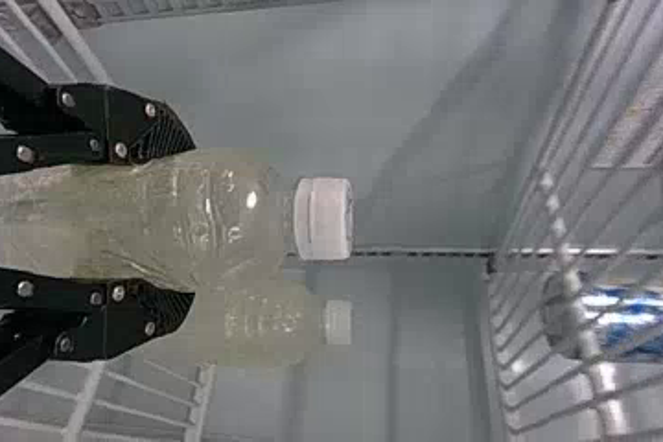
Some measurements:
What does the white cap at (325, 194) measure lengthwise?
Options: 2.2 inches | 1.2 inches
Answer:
1.2 inches
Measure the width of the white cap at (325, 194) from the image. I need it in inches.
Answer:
0.8 inches.
